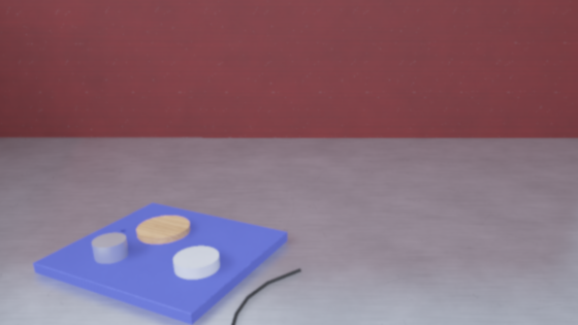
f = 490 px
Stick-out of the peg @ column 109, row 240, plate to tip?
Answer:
16 mm.
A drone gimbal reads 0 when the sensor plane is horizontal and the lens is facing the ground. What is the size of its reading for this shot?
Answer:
71°.
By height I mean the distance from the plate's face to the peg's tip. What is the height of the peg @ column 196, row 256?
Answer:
10 mm.
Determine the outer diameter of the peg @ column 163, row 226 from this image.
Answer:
50 mm.
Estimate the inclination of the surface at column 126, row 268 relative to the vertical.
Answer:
90°.
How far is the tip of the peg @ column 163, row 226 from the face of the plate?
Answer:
6 mm.
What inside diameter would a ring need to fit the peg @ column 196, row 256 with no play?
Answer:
37 mm.
